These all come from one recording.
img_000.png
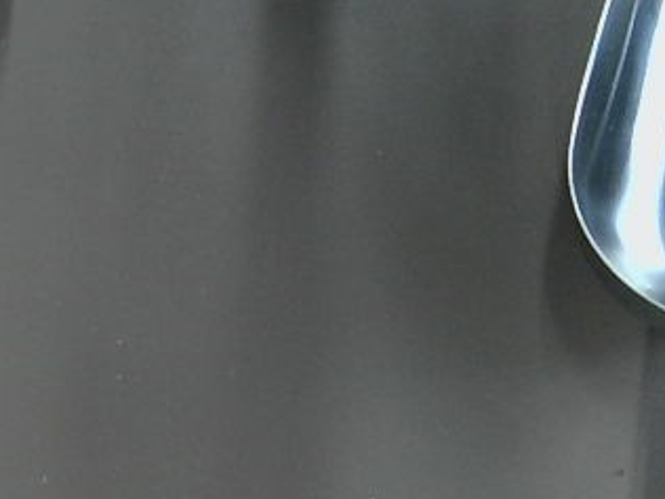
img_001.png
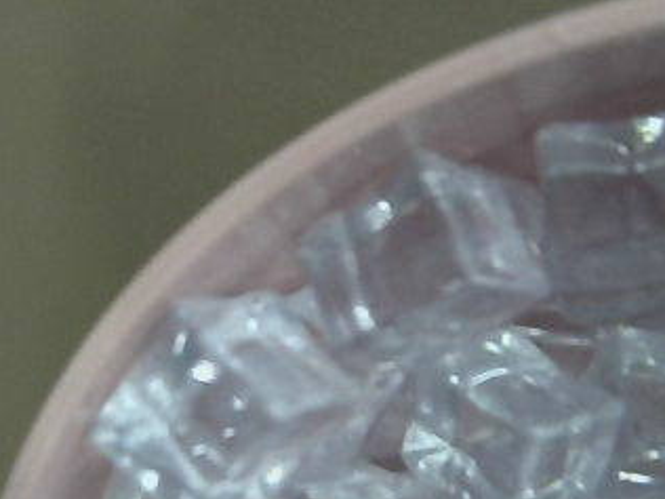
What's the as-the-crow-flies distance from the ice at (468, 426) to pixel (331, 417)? approximately 2.3 centimeters
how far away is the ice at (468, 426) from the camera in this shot approximately 15.1 centimeters
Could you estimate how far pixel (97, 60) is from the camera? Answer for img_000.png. approximately 34.2 centimeters
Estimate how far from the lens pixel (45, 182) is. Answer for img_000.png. approximately 33.8 centimeters
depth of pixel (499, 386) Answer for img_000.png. approximately 32.7 centimeters
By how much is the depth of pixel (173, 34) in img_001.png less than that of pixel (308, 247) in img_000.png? 12.7 centimeters
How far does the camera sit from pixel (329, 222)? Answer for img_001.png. approximately 13.9 centimeters
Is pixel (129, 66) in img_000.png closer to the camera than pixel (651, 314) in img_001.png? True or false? false
